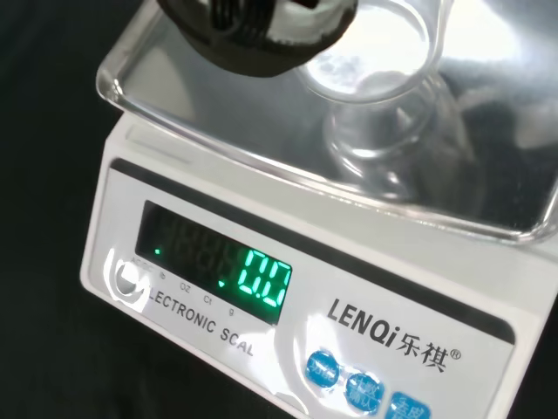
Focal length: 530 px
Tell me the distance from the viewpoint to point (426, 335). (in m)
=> 0.172
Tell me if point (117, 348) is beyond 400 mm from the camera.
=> No.
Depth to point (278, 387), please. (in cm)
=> 20.2
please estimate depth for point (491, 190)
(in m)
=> 0.169
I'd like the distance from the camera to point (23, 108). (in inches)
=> 13.7
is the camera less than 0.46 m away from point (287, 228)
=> Yes.
